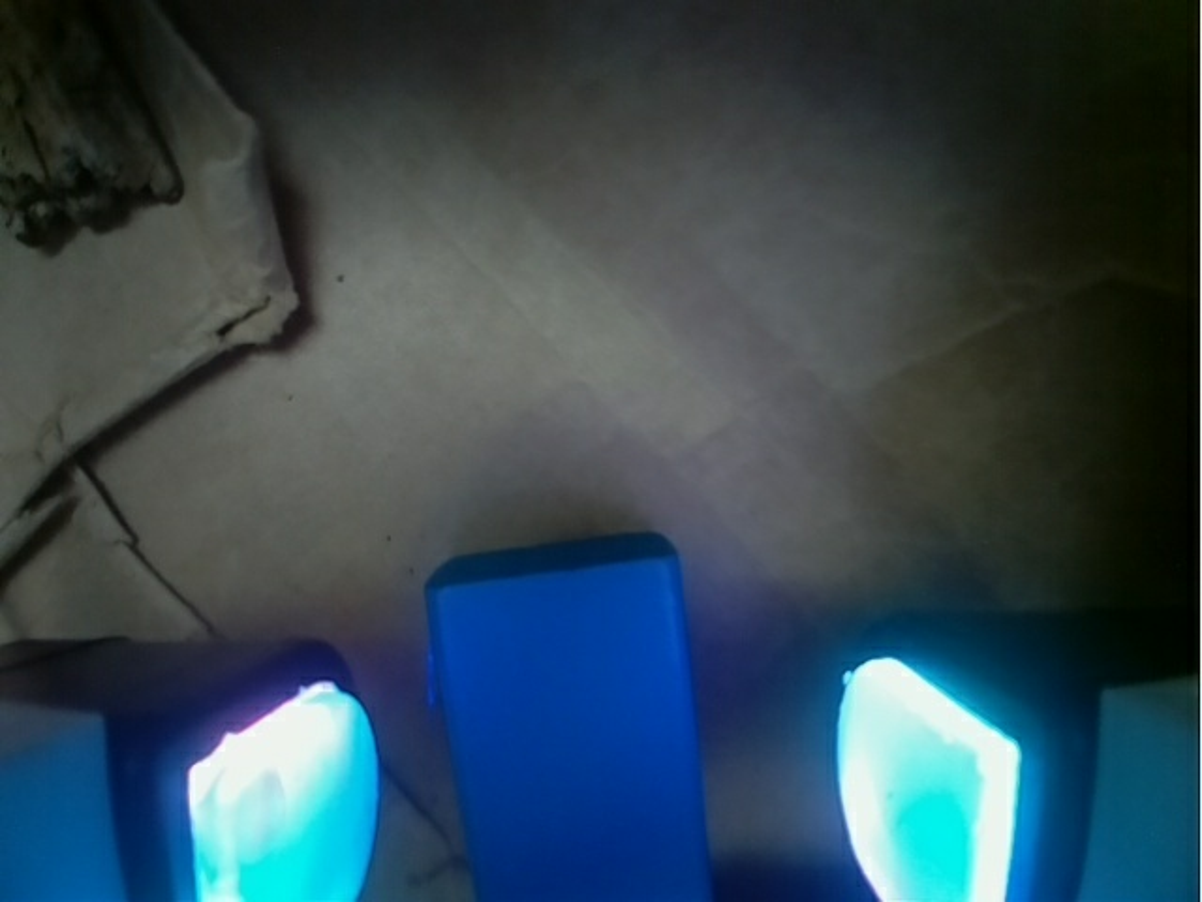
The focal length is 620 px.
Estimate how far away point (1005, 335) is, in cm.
6.6
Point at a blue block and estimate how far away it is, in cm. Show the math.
Position in the image: (560, 639)
Edges: (451, 739), (694, 714)
Apparent span = sqrt((694 - 451)^2 + (739 - 714)^2) = 244 px
Physical span: about 2.8 cm
Depth = focal length * physical span / apparent span = 620 * 2.8 / 244 = 7.1 cm
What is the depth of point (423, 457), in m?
0.081
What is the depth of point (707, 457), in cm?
8.1
